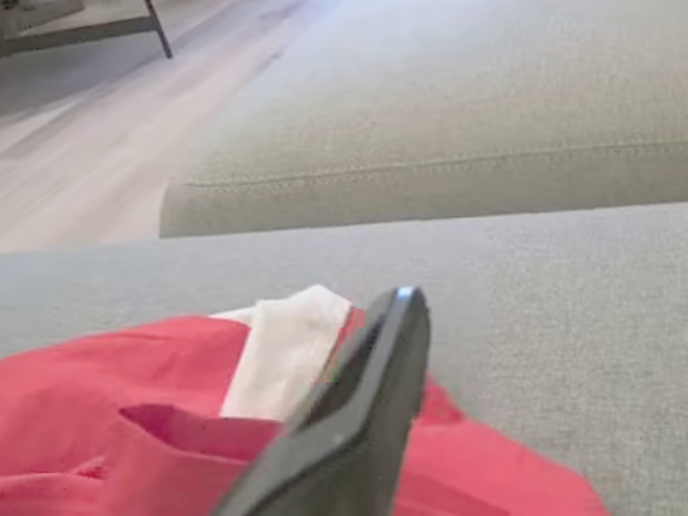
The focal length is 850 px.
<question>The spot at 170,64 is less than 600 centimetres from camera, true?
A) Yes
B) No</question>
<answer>A)</answer>
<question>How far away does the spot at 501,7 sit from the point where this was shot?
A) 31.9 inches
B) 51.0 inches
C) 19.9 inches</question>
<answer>A)</answer>
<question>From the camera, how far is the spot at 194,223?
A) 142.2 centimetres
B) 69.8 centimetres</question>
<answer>B)</answer>
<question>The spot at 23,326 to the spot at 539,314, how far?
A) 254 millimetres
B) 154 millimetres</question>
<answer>A)</answer>
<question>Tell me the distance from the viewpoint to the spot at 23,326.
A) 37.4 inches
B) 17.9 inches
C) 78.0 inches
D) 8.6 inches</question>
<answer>B)</answer>
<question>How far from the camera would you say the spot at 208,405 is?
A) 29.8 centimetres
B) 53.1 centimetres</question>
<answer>A)</answer>
